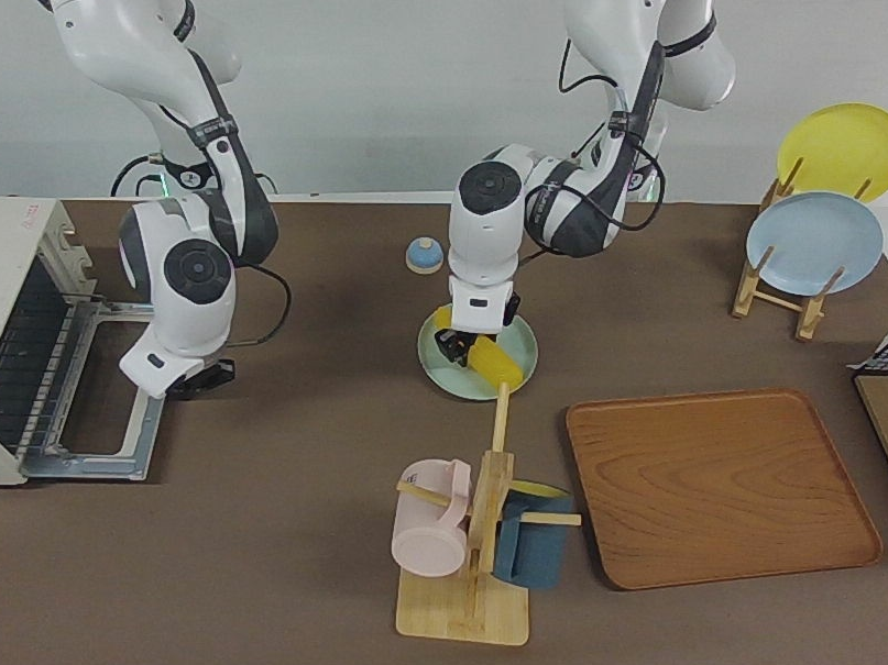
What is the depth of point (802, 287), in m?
1.10
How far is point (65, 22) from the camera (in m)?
0.71
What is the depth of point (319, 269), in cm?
114.9
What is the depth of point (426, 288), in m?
1.14
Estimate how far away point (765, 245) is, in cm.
108.2
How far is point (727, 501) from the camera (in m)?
0.92
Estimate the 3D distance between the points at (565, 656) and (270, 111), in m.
1.51
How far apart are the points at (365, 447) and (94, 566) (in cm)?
37.7
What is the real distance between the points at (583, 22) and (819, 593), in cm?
75.7
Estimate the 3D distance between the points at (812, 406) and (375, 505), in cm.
66.4
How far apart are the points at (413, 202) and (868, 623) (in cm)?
91.5
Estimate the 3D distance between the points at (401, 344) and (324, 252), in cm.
23.4
